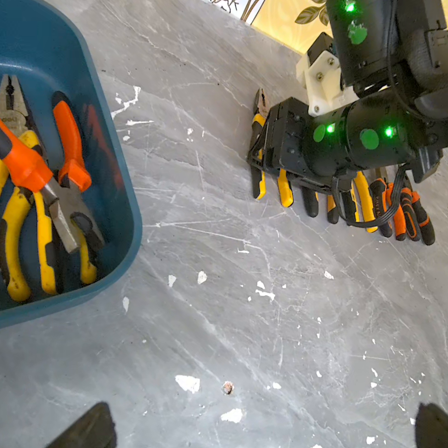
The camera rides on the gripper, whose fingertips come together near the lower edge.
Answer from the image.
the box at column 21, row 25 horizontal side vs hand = left
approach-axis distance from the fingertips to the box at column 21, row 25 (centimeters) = 24.7
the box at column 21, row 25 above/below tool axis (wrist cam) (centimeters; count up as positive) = 12.5
